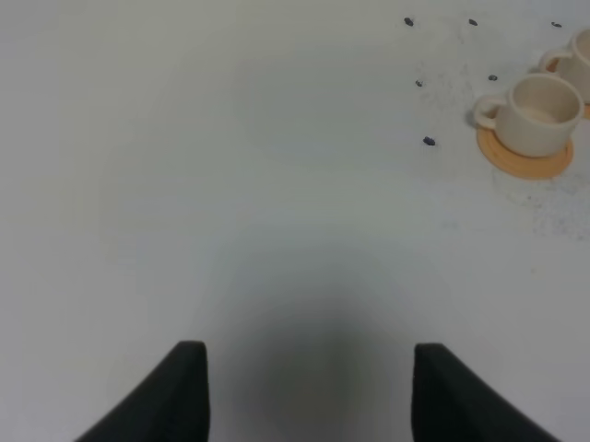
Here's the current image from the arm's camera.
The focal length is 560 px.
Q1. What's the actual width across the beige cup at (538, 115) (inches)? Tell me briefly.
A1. 2.2 inches wide.

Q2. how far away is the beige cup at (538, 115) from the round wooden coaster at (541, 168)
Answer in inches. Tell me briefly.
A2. 1.8 inches

